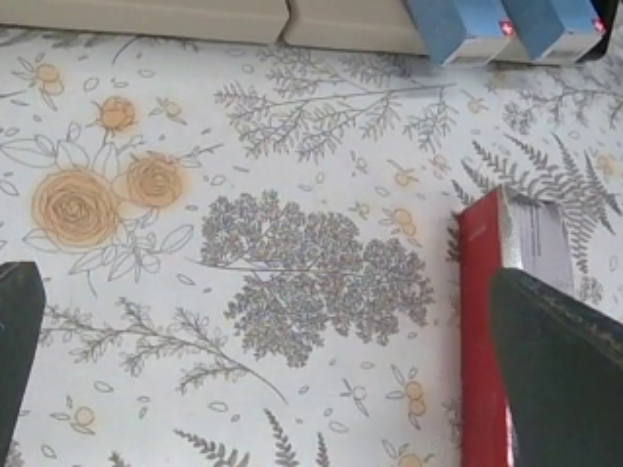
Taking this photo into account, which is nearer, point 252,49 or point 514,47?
point 252,49

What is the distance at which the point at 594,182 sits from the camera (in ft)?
1.690

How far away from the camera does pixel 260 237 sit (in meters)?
0.382

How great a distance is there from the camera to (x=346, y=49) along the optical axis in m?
0.459

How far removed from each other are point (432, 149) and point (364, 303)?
4.57 inches

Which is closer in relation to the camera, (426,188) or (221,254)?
(221,254)

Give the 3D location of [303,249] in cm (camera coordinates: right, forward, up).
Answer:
(-0.4, 39.1, -0.8)

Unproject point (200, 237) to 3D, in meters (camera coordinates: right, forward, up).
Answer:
(-0.054, 0.367, -0.002)

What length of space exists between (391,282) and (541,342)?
284 millimetres

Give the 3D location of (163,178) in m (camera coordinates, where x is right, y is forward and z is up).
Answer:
(-0.072, 0.370, 0.027)

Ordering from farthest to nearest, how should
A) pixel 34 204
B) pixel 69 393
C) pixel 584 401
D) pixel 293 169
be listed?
pixel 293 169, pixel 34 204, pixel 69 393, pixel 584 401

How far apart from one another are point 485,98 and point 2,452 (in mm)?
423

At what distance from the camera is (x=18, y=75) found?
35.5cm

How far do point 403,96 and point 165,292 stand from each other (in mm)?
202

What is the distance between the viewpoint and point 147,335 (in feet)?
1.106

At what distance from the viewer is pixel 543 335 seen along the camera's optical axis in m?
0.125

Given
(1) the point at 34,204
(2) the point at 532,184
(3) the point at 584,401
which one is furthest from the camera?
(2) the point at 532,184

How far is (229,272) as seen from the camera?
1.204ft

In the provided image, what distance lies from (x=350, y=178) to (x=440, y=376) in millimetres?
114

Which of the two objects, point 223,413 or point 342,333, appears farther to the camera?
point 342,333

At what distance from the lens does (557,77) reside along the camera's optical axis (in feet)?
1.779

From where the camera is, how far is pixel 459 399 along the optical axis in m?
0.400
